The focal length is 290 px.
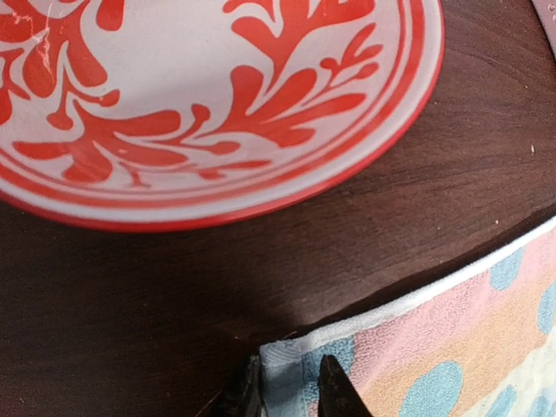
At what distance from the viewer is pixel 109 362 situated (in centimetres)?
8.1

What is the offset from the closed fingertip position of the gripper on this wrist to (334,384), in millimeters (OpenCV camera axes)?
(13, -6, -21)

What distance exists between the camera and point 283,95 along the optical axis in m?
0.076

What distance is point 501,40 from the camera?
0.152 metres

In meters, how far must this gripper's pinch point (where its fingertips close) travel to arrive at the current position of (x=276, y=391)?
0.012

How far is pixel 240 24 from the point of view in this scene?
0.265 feet

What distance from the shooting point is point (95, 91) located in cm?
6.5

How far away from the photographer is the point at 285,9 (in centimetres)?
7.9

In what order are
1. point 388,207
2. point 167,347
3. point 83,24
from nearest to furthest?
point 83,24
point 167,347
point 388,207

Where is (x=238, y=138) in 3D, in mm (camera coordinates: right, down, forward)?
(-11, -19, 67)

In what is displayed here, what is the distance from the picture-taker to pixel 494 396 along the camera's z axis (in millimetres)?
136

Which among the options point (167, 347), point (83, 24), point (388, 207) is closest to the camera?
point (83, 24)

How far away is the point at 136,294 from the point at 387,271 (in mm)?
94

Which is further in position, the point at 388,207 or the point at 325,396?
the point at 388,207

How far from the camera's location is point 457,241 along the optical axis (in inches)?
4.90

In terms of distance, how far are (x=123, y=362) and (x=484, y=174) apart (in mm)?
187

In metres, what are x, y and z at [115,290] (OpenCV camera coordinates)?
(-0.056, 0.024, 0.083)

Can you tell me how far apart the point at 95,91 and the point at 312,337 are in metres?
0.107

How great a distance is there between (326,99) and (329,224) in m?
0.051

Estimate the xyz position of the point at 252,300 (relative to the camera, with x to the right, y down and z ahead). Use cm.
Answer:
(-1.1, 2.8, 9.6)

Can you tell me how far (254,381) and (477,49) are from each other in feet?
0.705

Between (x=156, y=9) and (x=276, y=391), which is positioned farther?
(x=276, y=391)

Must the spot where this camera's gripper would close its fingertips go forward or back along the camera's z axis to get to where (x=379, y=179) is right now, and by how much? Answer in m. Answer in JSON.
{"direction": "forward", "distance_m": 0.018}

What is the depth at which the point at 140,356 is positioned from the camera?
84mm

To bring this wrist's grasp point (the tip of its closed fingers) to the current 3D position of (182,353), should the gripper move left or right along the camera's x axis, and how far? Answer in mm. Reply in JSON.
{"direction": "left", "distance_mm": 36}
